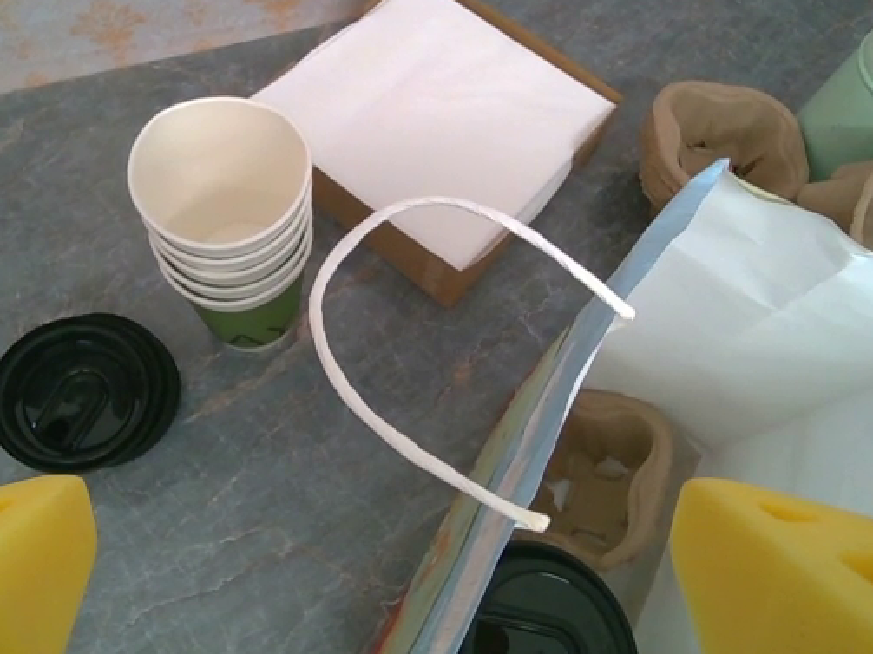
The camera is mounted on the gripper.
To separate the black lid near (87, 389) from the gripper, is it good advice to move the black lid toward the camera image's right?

no

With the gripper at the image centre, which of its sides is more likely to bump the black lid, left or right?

left

